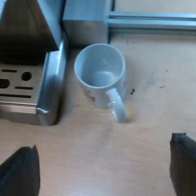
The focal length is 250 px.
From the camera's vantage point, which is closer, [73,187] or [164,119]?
[73,187]

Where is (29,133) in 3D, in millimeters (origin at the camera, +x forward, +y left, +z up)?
(465, 127, -66)

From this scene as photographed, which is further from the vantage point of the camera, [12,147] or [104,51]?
[12,147]

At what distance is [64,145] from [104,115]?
0.09 m

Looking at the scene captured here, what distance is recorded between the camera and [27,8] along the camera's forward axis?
14.87 inches

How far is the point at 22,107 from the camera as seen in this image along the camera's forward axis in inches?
16.76

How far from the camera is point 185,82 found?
18.51 inches

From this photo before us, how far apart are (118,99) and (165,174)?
0.15 metres

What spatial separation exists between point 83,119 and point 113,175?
0.11 metres

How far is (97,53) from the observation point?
427 mm

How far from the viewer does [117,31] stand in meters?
0.52

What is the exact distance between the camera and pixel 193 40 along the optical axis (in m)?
0.50

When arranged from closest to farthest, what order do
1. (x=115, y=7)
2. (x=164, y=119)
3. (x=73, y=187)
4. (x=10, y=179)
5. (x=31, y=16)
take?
1. (x=10, y=179)
2. (x=31, y=16)
3. (x=73, y=187)
4. (x=164, y=119)
5. (x=115, y=7)

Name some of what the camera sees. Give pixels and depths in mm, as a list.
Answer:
- white mug (100, 75): 480 mm

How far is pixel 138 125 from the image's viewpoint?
449 millimetres

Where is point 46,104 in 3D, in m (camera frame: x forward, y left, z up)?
(0.427, 0.089, -0.010)

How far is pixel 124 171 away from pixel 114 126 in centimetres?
8.0

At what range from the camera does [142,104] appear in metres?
0.46
